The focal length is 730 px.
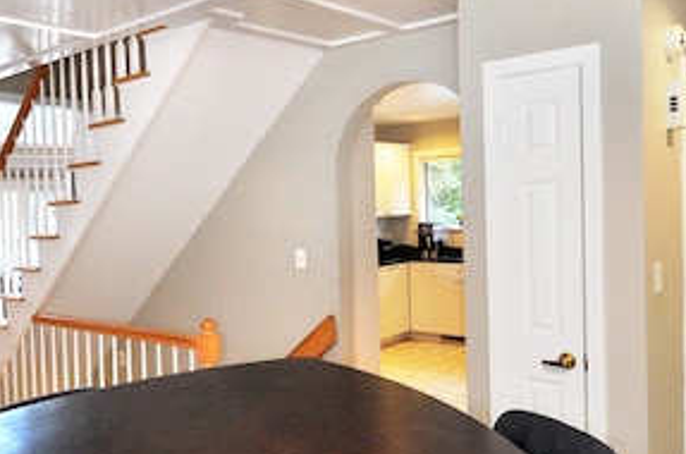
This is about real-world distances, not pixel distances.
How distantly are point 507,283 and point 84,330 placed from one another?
8.16 ft

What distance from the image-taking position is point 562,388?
9.38 ft

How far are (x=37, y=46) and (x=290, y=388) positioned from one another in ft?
8.80

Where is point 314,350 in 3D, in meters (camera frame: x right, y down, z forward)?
(-0.17, 0.69, 4.01)

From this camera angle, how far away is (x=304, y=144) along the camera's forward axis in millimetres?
4222

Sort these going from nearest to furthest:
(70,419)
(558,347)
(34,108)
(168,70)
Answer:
(70,419) < (558,347) < (168,70) < (34,108)

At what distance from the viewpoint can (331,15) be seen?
3.35m

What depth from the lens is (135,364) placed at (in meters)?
4.40

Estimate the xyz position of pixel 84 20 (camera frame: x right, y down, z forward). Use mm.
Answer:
(-1185, -938, 3261)

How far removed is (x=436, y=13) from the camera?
135 inches

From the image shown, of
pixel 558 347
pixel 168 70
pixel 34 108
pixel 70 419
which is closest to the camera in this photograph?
pixel 70 419

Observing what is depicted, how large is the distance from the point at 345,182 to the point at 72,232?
1609 millimetres

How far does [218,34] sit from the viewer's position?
374 cm

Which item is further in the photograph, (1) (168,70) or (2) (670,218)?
(1) (168,70)

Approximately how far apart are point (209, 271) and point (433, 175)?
4.20 meters

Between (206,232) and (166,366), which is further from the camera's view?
(206,232)

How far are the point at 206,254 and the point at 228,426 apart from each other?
10.9 ft

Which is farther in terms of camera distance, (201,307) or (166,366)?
(201,307)

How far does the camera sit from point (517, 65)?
292 centimetres

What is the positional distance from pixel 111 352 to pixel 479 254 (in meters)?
2.46

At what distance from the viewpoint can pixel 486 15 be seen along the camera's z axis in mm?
3024

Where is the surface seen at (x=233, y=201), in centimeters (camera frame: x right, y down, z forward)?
(-72, -16, 463)

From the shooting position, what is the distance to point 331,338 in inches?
160
